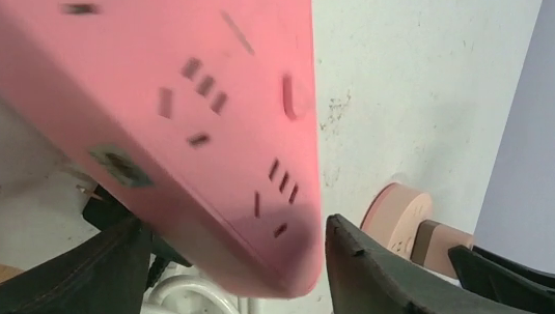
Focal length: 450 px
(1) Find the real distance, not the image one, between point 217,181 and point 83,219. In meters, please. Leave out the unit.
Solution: 0.098
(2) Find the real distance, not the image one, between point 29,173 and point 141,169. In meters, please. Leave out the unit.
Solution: 0.081
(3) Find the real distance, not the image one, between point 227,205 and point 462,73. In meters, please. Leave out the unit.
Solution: 0.446
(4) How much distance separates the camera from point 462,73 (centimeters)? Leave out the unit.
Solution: 49.2
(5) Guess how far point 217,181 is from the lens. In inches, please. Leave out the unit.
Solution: 4.2
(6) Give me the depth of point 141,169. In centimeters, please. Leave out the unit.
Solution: 10.1
